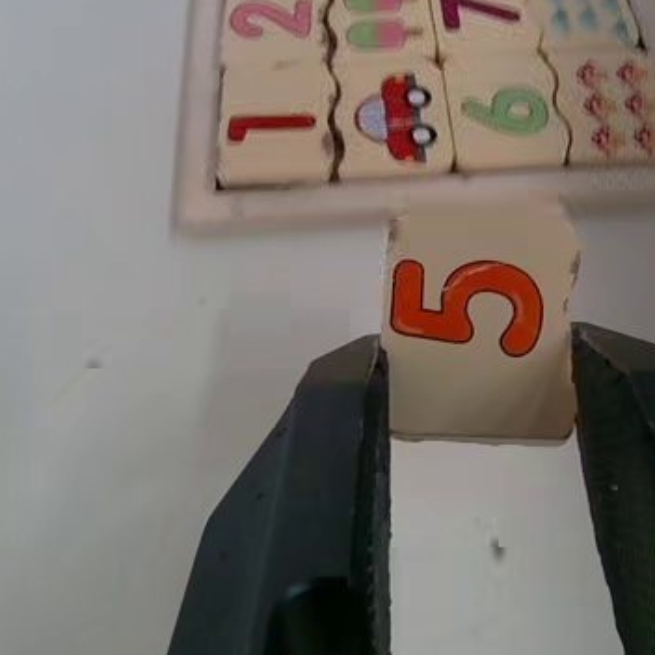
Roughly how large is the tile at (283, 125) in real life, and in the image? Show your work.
True size ~ 2.6 cm
Opposite edges: (220, 125), (328, 125)
Size in pixels = 328 - 220 = 108 px
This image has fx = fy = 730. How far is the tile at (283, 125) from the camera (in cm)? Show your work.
Distance = focal length * true size / size in pixels = 730 * 2.6 / 108 = 17.6 cm
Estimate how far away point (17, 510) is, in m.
0.13
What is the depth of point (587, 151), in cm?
17.6
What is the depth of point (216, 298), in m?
0.16
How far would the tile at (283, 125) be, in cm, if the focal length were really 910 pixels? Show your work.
Distance = focal length * true size / size in pixels = 910 * 2.6 / 108 = 21.9 cm
